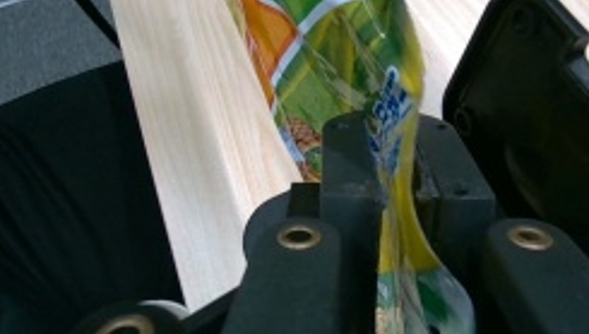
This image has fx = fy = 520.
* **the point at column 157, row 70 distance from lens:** 13.4 in
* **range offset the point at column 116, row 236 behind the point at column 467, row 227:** 12.8 in
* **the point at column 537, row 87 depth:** 5.5 in
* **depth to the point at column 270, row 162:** 11.8 in
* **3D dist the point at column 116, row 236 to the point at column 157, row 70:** 5.4 in
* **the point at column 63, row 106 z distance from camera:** 17.4 in
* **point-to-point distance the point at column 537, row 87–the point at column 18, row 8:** 53.9 in
